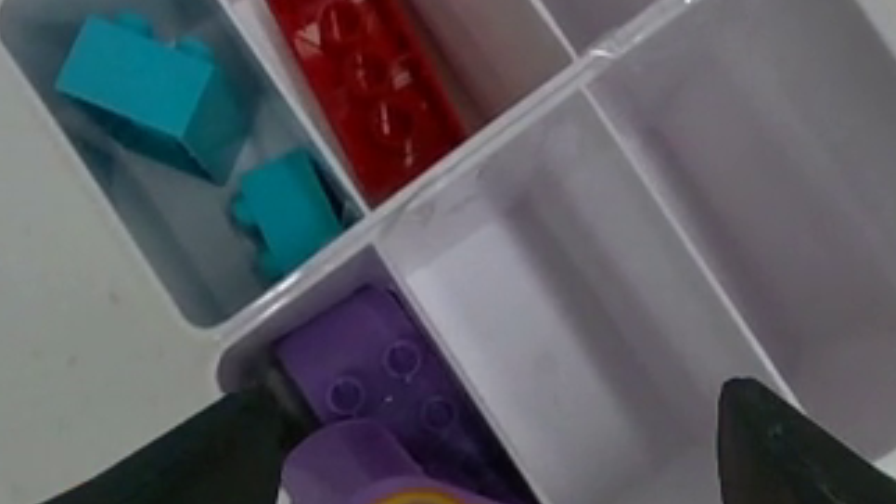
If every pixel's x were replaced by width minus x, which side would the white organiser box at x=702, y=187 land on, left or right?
Left

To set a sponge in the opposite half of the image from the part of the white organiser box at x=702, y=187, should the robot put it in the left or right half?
Left

